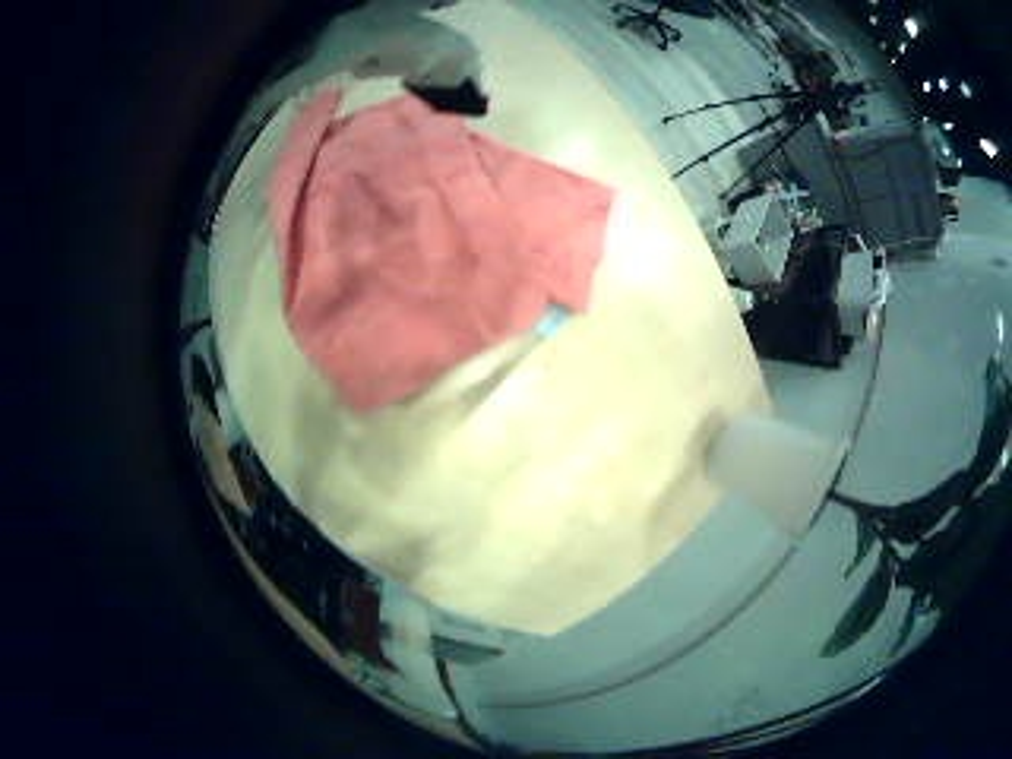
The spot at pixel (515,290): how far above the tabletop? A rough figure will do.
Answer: 0.04 meters
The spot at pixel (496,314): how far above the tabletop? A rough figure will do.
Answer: 0.04 meters
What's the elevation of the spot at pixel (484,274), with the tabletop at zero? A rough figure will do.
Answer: 0.04 meters
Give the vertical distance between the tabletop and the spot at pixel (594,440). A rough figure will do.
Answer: 0.00 meters
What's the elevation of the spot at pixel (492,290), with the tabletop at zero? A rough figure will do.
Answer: 0.04 meters
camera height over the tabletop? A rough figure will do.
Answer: 0.25 meters
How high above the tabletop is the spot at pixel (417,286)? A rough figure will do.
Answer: 0.04 meters
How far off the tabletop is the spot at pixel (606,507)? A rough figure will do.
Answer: 0.00 meters
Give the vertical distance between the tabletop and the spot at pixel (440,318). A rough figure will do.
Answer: 0.04 meters
